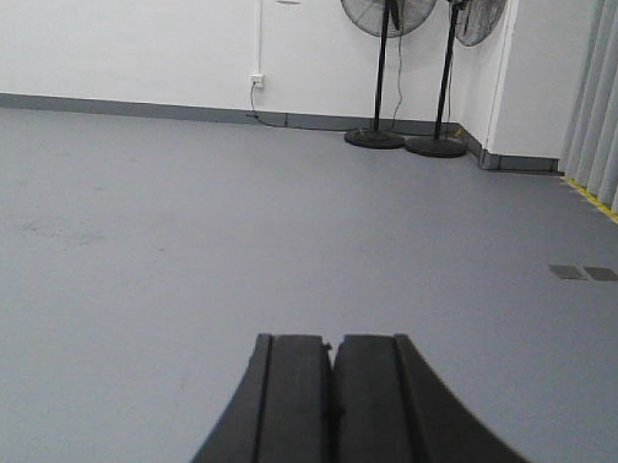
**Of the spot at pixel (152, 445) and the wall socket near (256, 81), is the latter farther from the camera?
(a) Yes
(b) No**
(a)

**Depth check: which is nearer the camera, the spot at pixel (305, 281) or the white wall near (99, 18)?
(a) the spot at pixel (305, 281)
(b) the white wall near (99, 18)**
(a)

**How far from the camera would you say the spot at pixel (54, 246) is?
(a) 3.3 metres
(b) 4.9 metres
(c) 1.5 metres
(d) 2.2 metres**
(d)

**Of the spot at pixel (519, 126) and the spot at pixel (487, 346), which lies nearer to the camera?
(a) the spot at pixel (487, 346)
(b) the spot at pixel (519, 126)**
(a)

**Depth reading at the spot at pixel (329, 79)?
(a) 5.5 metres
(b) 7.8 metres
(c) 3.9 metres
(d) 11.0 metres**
(c)

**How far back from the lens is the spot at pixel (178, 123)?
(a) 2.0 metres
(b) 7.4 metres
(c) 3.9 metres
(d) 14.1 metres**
(c)

